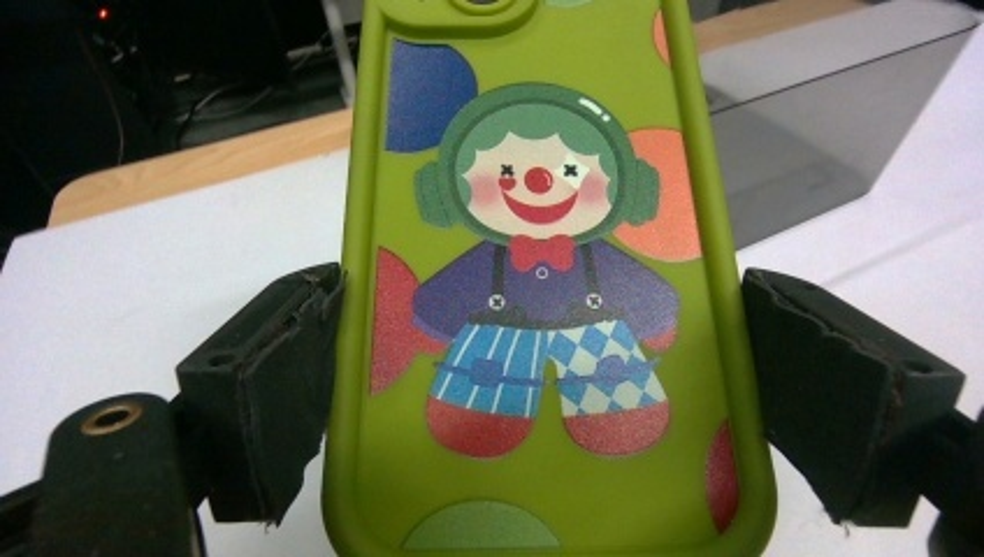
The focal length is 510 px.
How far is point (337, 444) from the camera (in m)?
0.081
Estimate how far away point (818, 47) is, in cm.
30.9
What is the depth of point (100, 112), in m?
1.133
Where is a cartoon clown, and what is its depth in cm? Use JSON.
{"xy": [537, 179], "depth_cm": 9.5}
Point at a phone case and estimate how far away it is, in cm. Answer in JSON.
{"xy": [544, 423], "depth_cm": 8.3}
